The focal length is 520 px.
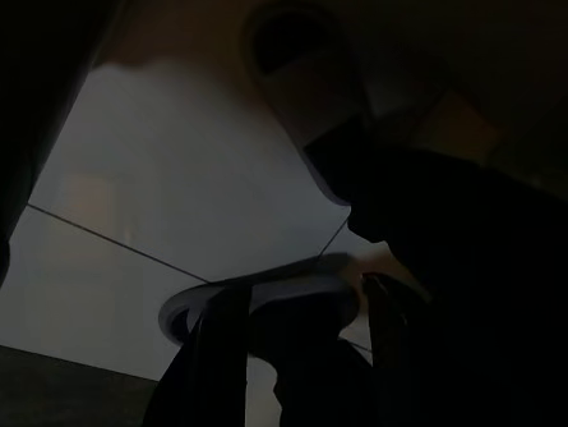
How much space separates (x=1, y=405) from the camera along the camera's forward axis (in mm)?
742

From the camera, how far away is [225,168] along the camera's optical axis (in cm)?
63.8

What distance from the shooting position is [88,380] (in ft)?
2.48

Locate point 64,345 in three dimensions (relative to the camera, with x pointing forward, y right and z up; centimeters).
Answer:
(72.2, -31.1, -18.7)

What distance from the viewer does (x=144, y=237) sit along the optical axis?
664 millimetres

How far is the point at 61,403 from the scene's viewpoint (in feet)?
2.51

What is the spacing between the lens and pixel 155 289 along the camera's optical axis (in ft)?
2.33

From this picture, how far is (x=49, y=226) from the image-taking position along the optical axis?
63.5 centimetres

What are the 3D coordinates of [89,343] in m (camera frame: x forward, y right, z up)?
(0.729, -0.277, -0.185)

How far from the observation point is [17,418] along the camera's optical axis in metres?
0.76

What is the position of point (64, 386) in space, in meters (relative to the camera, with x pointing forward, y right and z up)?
(0.753, -0.325, -0.256)

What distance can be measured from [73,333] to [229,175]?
321mm

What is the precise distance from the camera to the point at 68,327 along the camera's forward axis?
709 millimetres

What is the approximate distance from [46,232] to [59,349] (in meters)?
0.19
